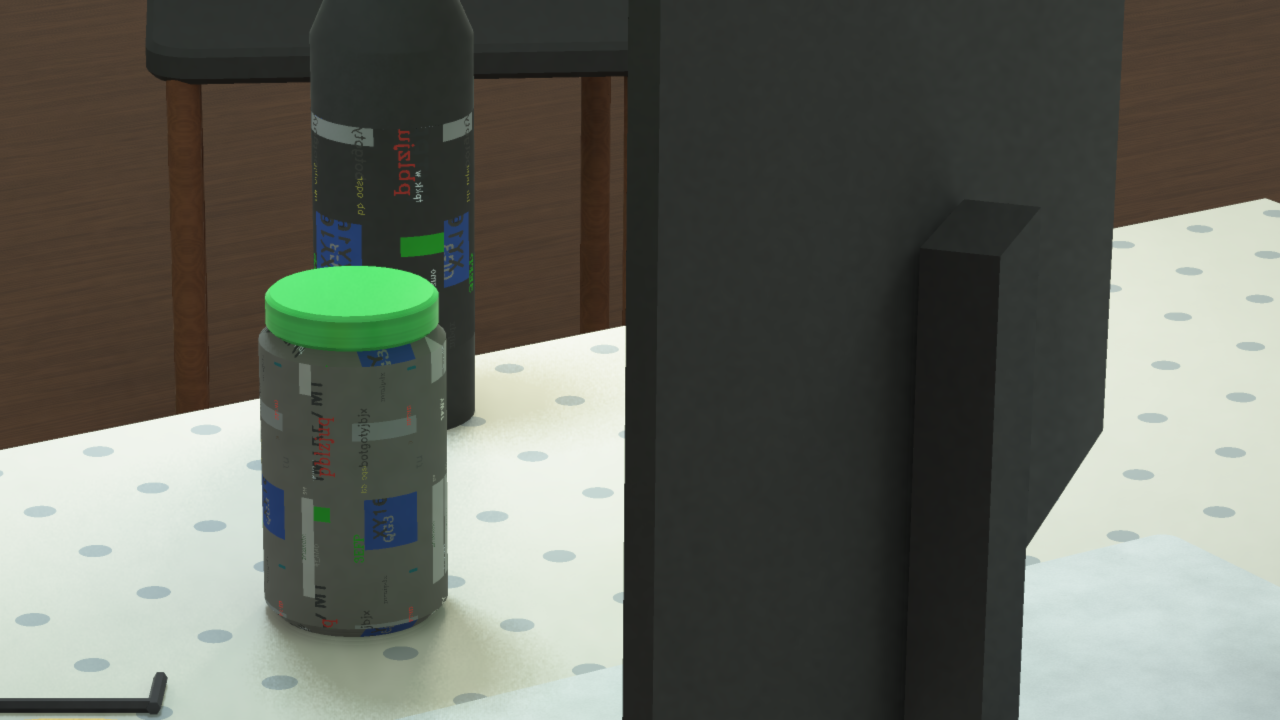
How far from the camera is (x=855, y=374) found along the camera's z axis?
115.0cm

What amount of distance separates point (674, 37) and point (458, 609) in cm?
74.7

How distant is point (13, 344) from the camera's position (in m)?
3.956

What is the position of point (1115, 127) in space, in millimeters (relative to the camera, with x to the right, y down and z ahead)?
(179, -87, 1489)

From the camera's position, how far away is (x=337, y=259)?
72.56 inches

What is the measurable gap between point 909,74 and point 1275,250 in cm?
101.8

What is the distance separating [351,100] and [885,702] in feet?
2.154

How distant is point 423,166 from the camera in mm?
1823

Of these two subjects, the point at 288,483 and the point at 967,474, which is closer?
the point at 967,474

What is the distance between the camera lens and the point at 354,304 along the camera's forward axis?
5.259ft

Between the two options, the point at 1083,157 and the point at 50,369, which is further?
the point at 50,369

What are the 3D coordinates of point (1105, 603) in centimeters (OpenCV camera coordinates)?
(19.6, 10.3, 167.0)

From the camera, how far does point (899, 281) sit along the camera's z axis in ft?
3.899

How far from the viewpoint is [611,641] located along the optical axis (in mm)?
1633

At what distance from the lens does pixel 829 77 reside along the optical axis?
1.085 meters

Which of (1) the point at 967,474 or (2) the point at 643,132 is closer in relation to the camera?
(2) the point at 643,132

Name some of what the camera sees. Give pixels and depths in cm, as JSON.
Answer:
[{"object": "jar", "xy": [353, 450], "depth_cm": 160.2}]

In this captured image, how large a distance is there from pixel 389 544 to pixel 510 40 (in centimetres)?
169.6
